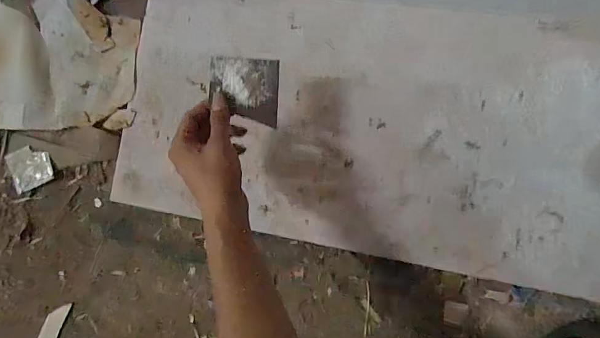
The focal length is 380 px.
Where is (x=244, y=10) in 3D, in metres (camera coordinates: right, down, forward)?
(-0.076, -0.216, 0.501)

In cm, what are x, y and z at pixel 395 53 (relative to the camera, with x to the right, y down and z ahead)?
(12.2, -14.9, 48.8)

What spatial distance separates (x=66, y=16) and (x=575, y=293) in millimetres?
750

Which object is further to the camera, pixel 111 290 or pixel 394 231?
pixel 111 290

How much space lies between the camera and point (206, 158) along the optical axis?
1.153ft

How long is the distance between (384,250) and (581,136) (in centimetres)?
26.2

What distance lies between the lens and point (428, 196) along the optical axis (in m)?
0.475

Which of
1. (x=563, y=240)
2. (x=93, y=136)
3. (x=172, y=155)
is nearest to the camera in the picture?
(x=172, y=155)

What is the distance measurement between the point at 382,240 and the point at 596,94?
30.0cm

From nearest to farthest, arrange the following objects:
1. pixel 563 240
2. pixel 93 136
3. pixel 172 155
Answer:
pixel 172 155
pixel 563 240
pixel 93 136

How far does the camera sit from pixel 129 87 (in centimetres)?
51.2

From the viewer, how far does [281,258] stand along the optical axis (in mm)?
494

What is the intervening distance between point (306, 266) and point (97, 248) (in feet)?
0.993

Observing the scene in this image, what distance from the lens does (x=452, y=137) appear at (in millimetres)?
469

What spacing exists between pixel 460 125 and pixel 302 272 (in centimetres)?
26.8

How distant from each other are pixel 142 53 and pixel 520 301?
1.893 feet

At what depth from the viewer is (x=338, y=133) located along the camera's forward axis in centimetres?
47.7

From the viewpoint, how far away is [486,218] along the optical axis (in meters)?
0.469

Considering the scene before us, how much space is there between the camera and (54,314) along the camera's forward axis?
526 mm

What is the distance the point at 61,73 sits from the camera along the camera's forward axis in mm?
518

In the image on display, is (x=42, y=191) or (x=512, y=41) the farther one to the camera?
(x=42, y=191)

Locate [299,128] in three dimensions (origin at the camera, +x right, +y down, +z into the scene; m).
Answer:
(-0.002, -0.052, 0.482)
